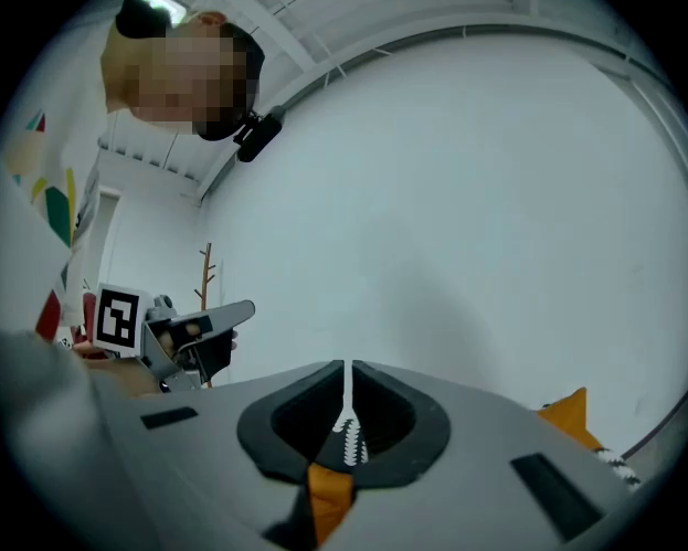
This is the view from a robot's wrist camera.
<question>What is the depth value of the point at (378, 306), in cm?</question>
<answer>About 51.7 centimeters</answer>
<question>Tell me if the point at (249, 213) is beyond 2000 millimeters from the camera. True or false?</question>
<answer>False</answer>
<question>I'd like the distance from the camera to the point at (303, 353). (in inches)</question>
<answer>About 25.3 inches</answer>
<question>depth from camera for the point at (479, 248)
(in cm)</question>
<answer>About 38.7 centimeters</answer>
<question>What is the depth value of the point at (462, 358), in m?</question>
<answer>About 0.381 meters</answer>
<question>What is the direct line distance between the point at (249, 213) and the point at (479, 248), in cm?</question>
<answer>About 124.2 centimeters</answer>
